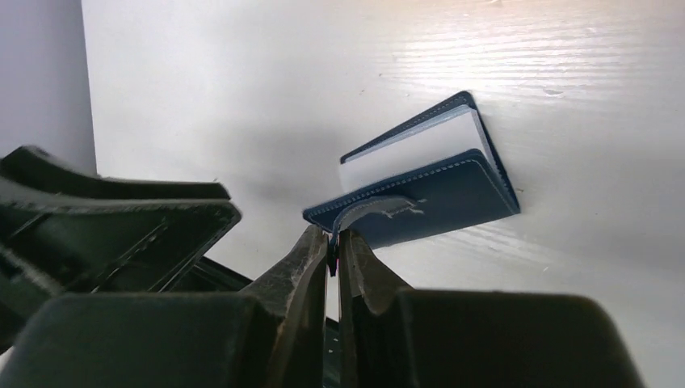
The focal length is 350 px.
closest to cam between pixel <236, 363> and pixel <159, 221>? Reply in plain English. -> Pretty sure it's pixel <236, 363>.
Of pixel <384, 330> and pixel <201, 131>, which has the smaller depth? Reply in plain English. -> Should be pixel <384, 330>.
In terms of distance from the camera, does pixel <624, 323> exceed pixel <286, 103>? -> no
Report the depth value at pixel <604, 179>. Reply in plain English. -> About 183 mm.
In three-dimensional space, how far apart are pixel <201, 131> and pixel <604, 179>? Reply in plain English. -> Around 346 mm, point to point.
